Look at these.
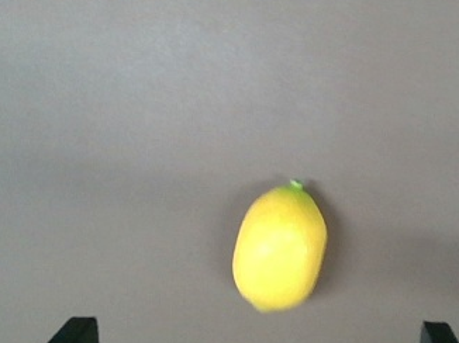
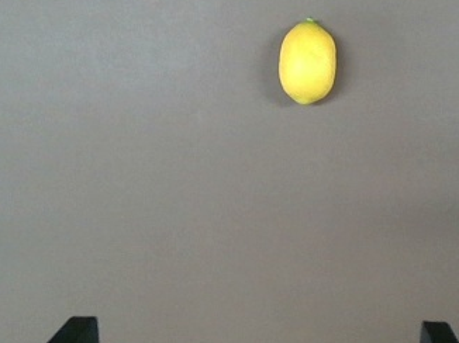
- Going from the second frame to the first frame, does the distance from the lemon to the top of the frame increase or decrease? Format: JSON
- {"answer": "increase"}
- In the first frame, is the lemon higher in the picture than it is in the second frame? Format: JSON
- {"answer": "no"}
